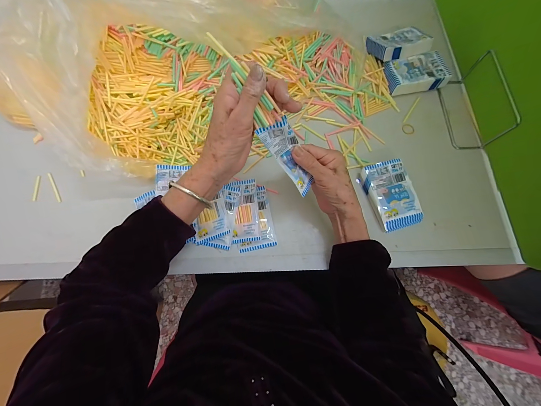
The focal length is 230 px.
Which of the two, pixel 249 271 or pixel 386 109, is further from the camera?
pixel 386 109

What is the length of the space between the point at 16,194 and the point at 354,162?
60.5cm

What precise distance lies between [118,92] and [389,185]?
19.52 inches

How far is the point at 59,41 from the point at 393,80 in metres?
0.521

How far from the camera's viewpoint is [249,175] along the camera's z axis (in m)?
0.415

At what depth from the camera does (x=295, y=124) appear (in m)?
0.435

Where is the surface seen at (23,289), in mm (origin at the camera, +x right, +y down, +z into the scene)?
(-442, 154, 408)

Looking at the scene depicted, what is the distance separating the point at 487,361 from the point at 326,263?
861 millimetres

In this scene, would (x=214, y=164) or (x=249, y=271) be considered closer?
(x=214, y=164)

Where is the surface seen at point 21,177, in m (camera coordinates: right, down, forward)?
(-0.450, -0.046, 0.411)

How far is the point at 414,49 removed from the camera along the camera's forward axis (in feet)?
1.437

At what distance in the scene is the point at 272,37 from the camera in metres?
0.410

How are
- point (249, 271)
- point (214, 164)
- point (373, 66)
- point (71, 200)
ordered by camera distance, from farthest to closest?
point (373, 66) > point (71, 200) > point (249, 271) > point (214, 164)

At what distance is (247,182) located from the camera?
0.392 m

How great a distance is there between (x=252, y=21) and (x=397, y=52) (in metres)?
0.277

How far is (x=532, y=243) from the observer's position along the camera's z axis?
1.365 ft

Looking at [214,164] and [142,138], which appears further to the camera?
[142,138]

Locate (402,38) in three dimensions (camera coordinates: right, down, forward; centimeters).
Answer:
(26.0, -32.3, 44.6)

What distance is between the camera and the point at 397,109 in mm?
434

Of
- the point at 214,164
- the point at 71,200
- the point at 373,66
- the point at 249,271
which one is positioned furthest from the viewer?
the point at 373,66

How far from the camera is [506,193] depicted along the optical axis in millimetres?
405

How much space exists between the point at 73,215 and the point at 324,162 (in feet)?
1.457

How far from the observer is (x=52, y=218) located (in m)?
0.400
